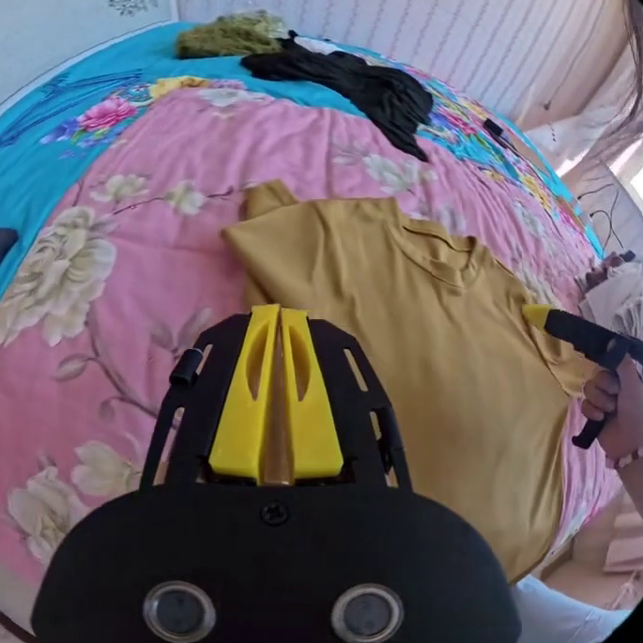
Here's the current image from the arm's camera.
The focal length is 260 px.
Is the spot at pixel <460, 267> less than 7.8 in from the camera? No.
Is the spot at pixel <85, 145> less than 6.7 in from the camera? No.
Is the spot at pixel <83, 402> less than 3.9 in from the camera? No.
